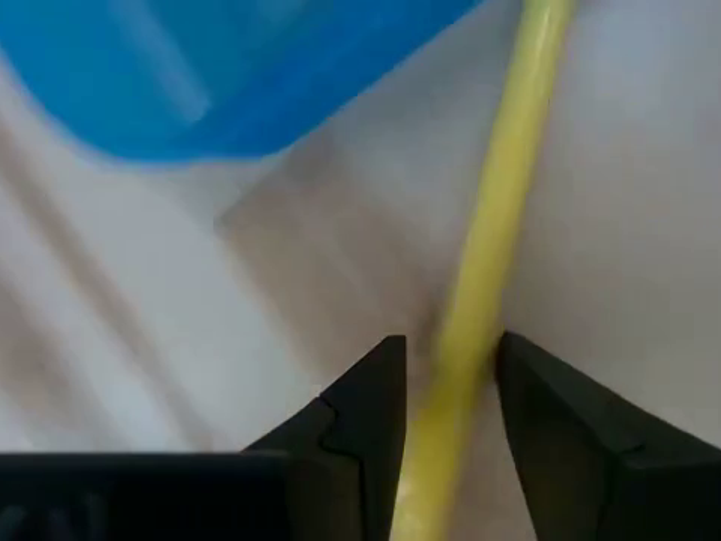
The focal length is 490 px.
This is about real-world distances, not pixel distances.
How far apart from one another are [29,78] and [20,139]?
22mm

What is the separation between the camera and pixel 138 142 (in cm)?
11.7

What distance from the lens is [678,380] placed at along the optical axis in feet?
0.32

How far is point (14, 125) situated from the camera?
0.13 metres

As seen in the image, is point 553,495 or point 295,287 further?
point 295,287

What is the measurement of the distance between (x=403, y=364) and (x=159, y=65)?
89 mm

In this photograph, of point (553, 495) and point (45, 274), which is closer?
point (553, 495)

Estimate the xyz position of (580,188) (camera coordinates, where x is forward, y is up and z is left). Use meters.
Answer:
(0.097, 0.017, -0.046)

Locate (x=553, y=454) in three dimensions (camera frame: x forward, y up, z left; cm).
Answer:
(7.1, -2.8, -3.0)

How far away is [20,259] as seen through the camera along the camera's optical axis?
0.434 ft

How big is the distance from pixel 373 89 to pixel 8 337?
4.51 inches

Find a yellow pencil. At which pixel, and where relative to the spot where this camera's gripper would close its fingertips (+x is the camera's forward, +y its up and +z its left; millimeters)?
(496, 211), offset (-11, 32, -5)

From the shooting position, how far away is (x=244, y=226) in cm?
11.6

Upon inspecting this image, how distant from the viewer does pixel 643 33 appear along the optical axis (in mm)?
91

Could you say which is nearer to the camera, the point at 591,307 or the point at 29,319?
the point at 591,307

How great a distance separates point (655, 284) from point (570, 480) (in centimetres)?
5.1

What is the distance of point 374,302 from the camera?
0.11 meters

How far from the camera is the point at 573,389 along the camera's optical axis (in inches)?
2.86
